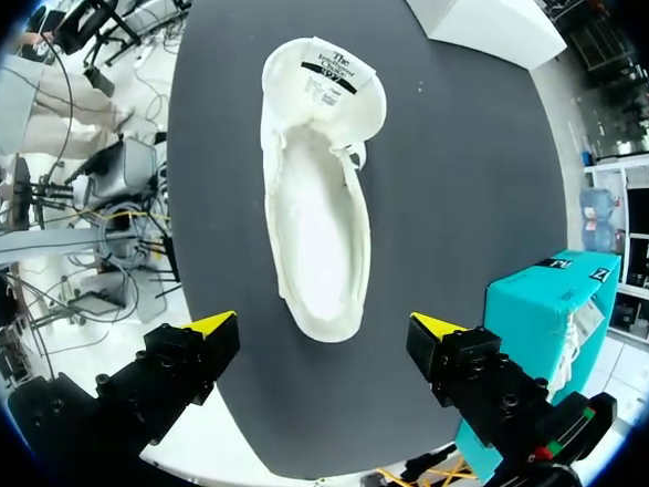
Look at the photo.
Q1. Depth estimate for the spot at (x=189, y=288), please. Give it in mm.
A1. 256mm

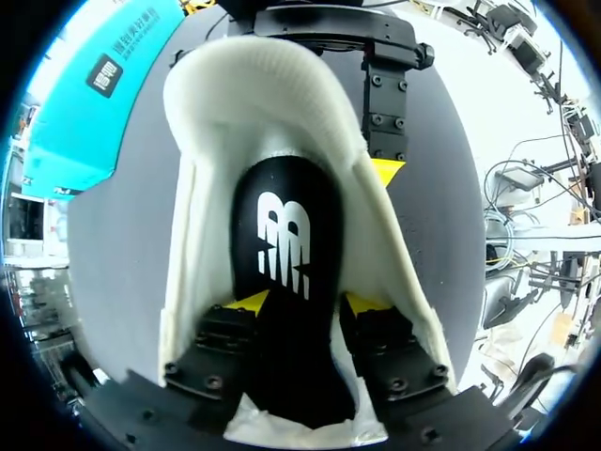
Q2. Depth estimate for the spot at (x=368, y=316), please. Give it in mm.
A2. 78mm

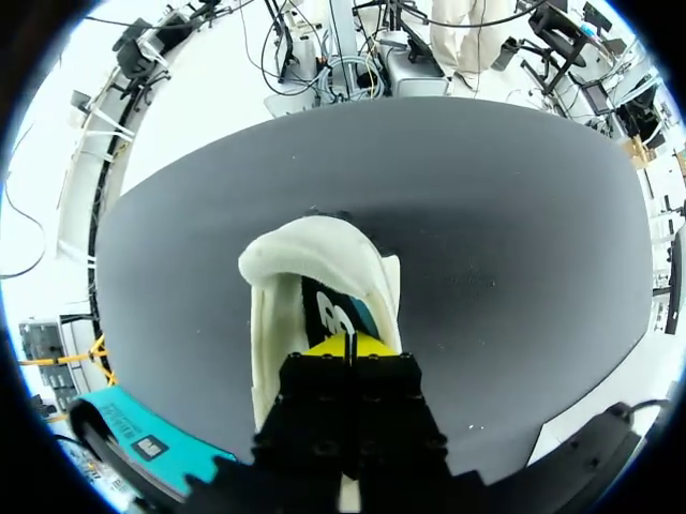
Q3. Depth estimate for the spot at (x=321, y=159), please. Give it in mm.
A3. 195mm

